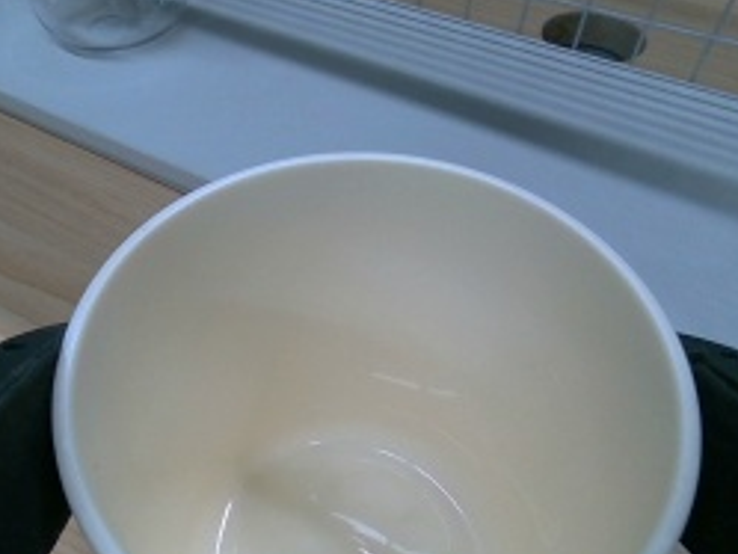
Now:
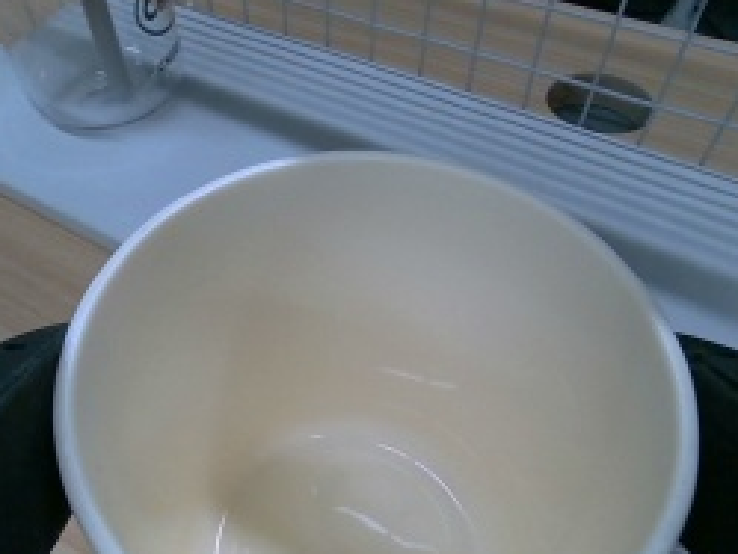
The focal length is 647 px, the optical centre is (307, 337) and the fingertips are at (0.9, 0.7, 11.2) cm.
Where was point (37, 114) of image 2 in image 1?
[46, 35]
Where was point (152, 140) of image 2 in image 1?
[159, 62]
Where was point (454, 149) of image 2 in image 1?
[454, 67]
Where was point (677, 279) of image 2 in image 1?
[667, 178]
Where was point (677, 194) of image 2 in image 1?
[668, 106]
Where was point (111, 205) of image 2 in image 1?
[118, 119]
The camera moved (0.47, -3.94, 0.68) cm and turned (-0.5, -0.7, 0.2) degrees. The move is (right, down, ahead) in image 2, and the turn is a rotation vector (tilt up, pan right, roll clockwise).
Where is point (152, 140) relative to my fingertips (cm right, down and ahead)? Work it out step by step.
Match in image 1: (159, 62)
Lens distortion: small
With the camera's turn undone = (159, 62) rotated by (0.5, 0.7, -0.2) degrees = (166, 57)
Shift in y = 57 − 140 = -83 px
Pixels from centre = 57 − 337 = -280 px
Depth = (focal length × move down − pixels from centre × move ahead) / shift = (647 × (-3.94) − (-280) × 0.68) / (-83) = (-2549.18 − (-190.4)) / (-83) = -2358.78 / (-83) = 28.4 cm
Right of the camera = (x − centre x) × depth / focal length = (152 − 307) × 28.4 / 647 = -6.8 cm
Down from the camera = (y − centre y) × depth / focal length = (140 − 337) × 28.4 / 647 = -8.6 cm
From the fingertips = (right, down, depth) − fingertips = (-6.8, -8.6, 28.4) − (0.9, 0.7, 11.2) = (-7.7, -9.3, 17.2) cm
Is that point where the fingertips would close? no
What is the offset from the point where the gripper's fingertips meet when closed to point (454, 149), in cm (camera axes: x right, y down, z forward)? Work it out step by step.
Match in image 1: (454, 67)
Lens distortion: small
With the camera's turn undone = (454, 67) rotated by (0.5, 0.7, -0.2) degrees = (462, 59)
Shift in y = 59 − 149 = -90 px
Pixels from centre = 59 − 337 = -278 px
Depth = (focal length × move down − pixels from centre × move ahead) / shift = (647 × (-3.94) − (-278) × 0.68) / (-90) = (-2549.18 − (-189.04)) / (-90) = -2360.14 / (-90) = 26.2 cm
Right of the camera = (x − centre x) × depth / focal length = (454 − 307) × 26.2 / 647 = 6.0 cm
Down from the camera = (y − centre y) × depth / focal length = (149 − 337) × 26.2 / 647 = -7.6 cm
From the fingertips = (right, down, depth) − fingertips = (6.0, -7.6, 26.2) − (0.9, 0.7, 11.2) = (5.1, -8.3, 15.0) cm
Is that point where the fingertips would close? no
